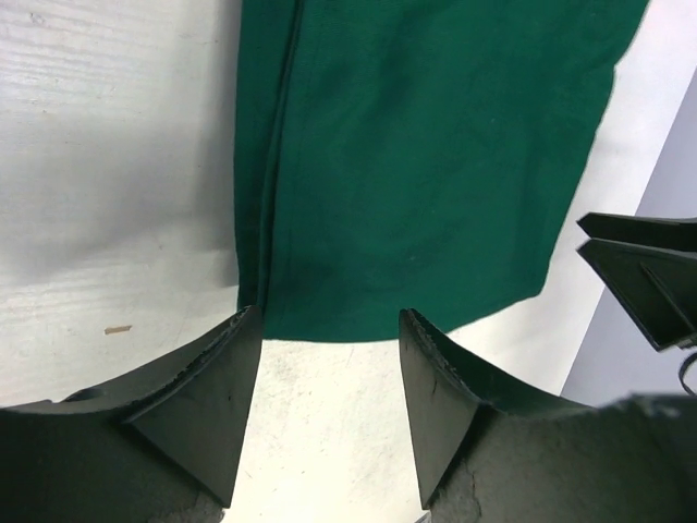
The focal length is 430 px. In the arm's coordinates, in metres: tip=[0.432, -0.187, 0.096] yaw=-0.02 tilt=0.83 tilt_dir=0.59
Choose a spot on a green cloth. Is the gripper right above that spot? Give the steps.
Green cloth: pixel (415, 136)
Going straight down, the gripper lands at: (256, 266)
Error right in the image ≈ 0.085 m
Error up in the image ≈ 0.047 m
Image right, in the arm's axes = (cos(yaw), sin(yaw)) = (cos(-0.02), sin(-0.02)) = (1.000, -0.020)
Image up, in the arm's axes = (-sin(yaw), cos(yaw)) = (0.020, 1.000)
Move = error right × image right + error up × image up = 0.085 × (1.000, -0.020) + 0.047 × (0.020, 1.000) = (0.086, 0.045) m
New position = tip + move = (0.432, -0.187) + (0.086, 0.045) = (0.518, -0.142) m
Length of the move = √(0.086² + 0.045²) = 0.097 m
Lined up (within 0.02 m)? 0.097 ≥ 0.02, so no
